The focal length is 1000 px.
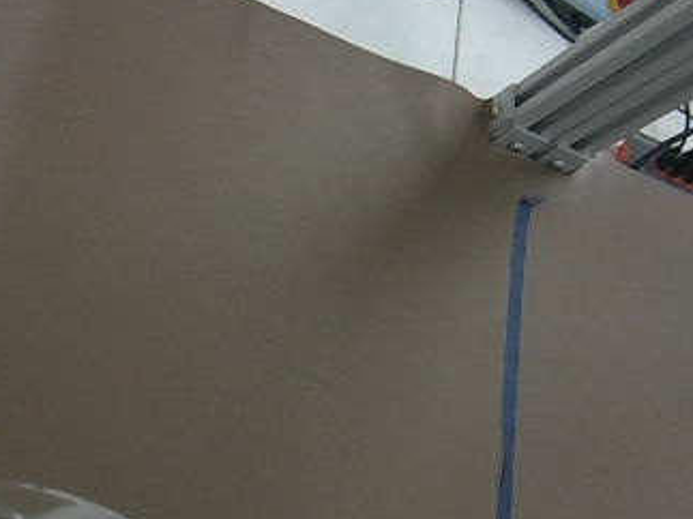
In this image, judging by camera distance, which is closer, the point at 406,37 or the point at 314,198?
the point at 314,198

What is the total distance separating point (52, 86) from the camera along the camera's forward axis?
0.49 m

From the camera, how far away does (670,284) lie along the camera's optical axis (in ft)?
2.21

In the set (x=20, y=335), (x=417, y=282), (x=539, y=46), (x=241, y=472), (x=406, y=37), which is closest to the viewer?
(x=20, y=335)

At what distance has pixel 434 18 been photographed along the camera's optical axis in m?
0.79

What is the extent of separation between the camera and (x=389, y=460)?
0.52m

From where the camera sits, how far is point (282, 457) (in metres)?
0.49

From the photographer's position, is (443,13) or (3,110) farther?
(443,13)

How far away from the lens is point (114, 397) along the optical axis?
1.487 feet

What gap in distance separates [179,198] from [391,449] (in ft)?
0.56

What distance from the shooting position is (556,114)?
599 mm

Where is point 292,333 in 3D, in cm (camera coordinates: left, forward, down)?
(2.8, 51.5, 3.8)

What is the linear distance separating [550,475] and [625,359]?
102 mm

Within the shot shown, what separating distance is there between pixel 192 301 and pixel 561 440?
0.24 metres

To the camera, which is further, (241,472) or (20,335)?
(241,472)

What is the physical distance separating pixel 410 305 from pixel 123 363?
173 millimetres

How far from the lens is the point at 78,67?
1.638ft

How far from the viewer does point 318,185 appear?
0.55m

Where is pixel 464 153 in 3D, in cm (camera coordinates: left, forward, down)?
(-7.1, 61.7, -6.4)

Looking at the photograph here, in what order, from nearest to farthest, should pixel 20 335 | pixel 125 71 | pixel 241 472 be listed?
pixel 20 335, pixel 241 472, pixel 125 71

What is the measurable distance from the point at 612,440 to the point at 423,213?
0.18 metres

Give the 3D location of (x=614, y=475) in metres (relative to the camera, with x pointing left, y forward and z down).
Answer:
(-0.156, 0.597, 0.127)

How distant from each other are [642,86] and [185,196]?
25.3 centimetres
